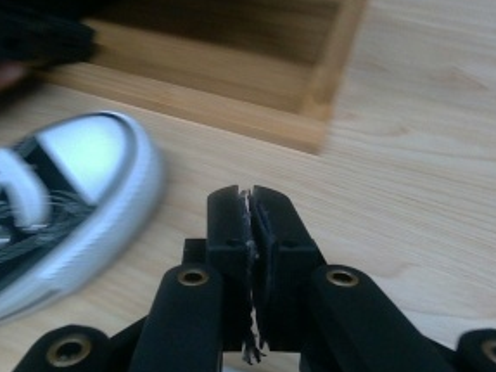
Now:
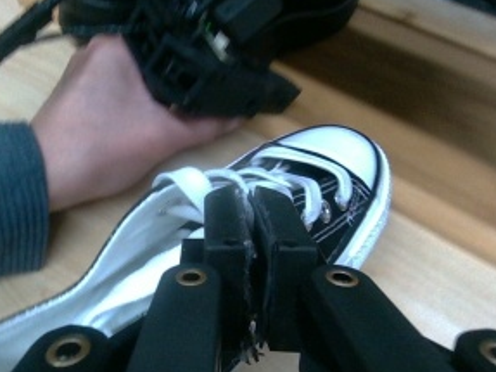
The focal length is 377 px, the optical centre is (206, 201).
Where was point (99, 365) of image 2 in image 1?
on the gripper
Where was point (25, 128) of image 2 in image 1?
out of view
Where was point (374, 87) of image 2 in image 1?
[183, 20]
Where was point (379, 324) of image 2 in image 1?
on the gripper
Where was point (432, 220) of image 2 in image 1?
[231, 120]
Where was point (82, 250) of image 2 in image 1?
out of view
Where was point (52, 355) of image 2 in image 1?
on the gripper
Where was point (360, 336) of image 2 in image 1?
on the gripper
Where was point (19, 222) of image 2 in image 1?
out of view
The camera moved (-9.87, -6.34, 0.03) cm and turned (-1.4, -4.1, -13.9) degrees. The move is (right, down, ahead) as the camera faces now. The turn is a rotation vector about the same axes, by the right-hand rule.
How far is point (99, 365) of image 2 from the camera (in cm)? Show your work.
In image 1: it moves with the camera, so can't triangulate
Depth by eye ≈ 5.4 cm
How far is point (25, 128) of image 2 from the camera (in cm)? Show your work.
In image 1: out of view, so can't triangulate
Depth by eye ≈ 19.0 cm
